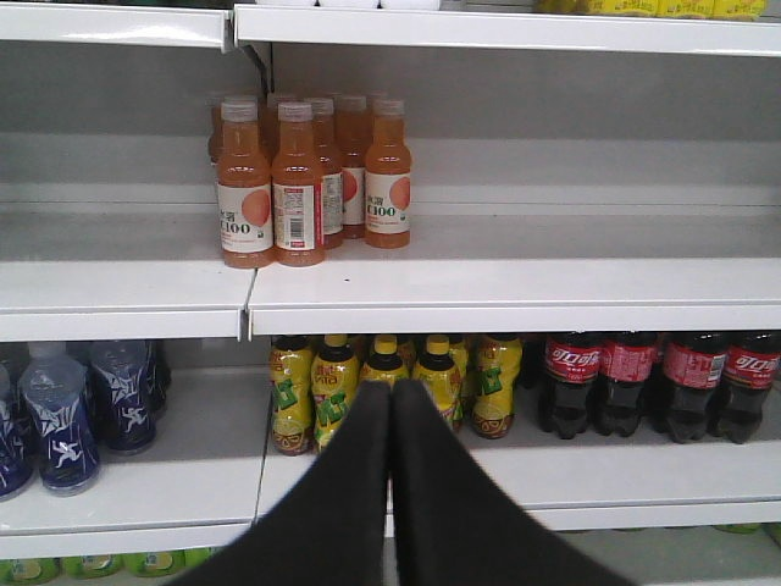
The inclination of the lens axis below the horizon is 26 deg.
